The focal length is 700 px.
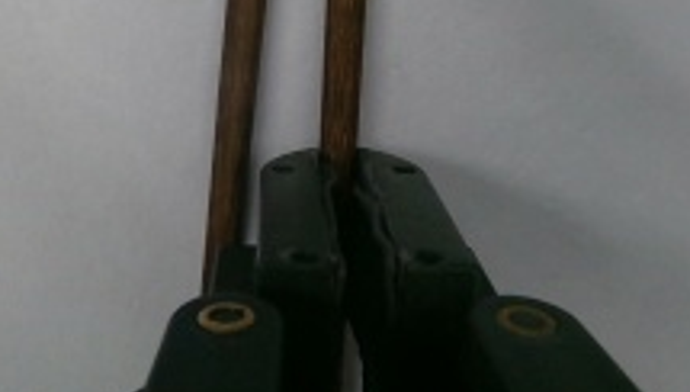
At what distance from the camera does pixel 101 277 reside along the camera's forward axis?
0.107 metres

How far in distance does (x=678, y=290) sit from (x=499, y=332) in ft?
0.187

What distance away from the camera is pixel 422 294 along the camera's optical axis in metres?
0.073

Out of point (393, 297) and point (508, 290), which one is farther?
point (508, 290)

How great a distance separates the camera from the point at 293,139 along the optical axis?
0.312 ft

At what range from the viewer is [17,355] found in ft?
0.356

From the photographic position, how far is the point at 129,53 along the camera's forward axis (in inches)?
3.97

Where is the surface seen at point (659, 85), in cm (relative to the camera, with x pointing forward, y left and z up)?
(10.7, -4.5, 1.6)

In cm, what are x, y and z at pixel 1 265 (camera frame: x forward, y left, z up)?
(10.6, 5.4, -1.1)

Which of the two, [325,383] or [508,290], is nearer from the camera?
[325,383]

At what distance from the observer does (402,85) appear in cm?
10.4

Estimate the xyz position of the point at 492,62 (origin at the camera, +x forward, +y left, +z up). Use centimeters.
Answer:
(10.5, -2.1, 2.0)

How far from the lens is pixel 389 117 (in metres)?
0.102

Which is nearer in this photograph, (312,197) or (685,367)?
(312,197)

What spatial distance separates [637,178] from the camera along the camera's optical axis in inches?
4.29

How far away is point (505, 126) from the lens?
0.349 feet

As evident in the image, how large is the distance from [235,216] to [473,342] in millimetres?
46

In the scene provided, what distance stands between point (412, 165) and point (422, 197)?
0.019 meters

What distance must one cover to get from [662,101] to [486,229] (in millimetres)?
32
